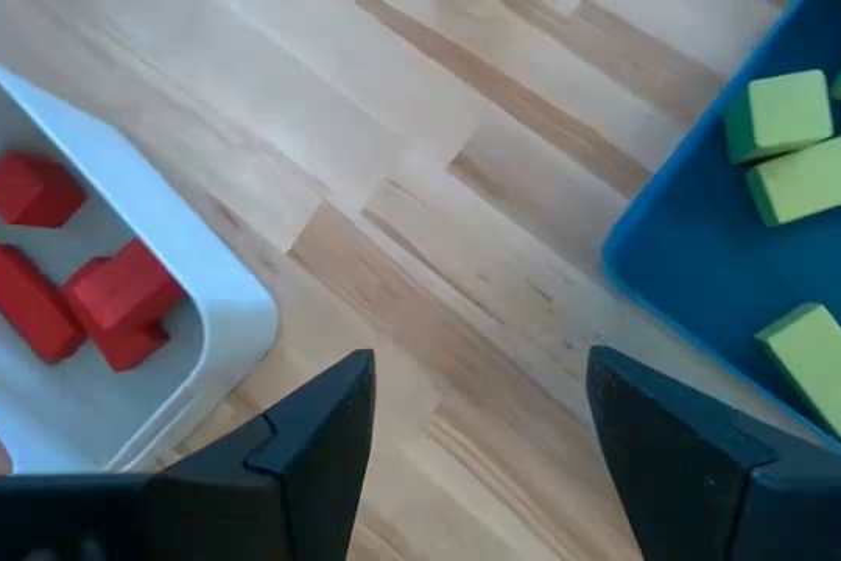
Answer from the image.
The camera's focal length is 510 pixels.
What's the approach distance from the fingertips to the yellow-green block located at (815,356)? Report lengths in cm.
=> ~10.5 centimeters
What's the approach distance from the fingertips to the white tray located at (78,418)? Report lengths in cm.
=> ~14.0 centimeters
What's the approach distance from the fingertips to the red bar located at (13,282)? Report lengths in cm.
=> ~17.4 centimeters
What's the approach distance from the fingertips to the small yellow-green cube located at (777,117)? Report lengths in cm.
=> ~12.8 centimeters
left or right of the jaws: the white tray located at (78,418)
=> left
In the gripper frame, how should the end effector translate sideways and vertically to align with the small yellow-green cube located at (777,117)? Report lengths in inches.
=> right: 5.2 inches, up: 1.8 inches
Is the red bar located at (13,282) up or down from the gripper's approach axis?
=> down
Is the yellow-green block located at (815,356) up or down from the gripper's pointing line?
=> down
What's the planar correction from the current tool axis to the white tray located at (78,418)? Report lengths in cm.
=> left: 21.4 centimeters, down: 11.5 centimeters
